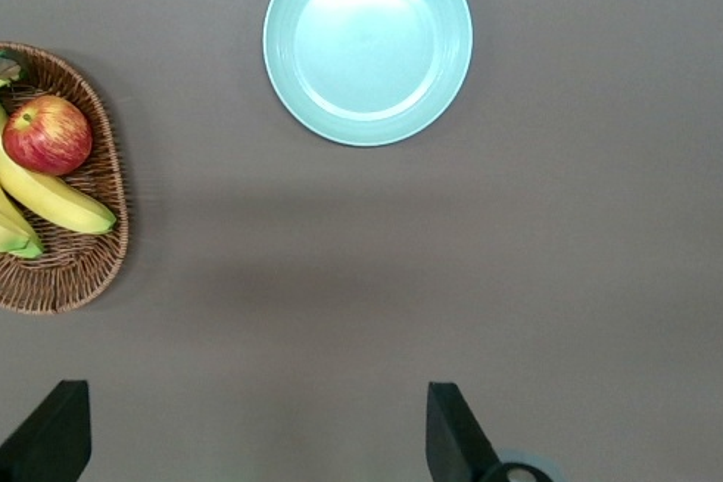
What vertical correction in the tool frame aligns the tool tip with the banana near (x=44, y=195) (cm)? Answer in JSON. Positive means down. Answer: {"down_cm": -1.3}
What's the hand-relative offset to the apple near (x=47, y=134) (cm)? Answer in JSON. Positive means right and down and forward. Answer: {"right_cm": -21.4, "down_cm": -7.1, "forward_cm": 35.5}
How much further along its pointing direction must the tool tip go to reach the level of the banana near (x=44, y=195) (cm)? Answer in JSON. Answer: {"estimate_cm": 38.4}
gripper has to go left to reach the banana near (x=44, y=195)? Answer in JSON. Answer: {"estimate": true}
